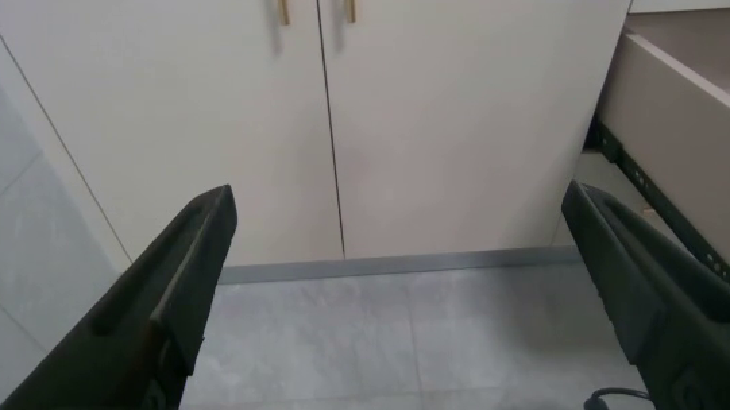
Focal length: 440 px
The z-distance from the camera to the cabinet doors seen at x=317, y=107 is 25.7 inches.
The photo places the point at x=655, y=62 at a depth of 22.4 inches.
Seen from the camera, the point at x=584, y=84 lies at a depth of 25.8 inches.
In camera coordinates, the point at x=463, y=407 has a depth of 29.7 inches.
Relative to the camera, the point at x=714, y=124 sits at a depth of 19.0 inches.
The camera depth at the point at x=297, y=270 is 38.4 inches.
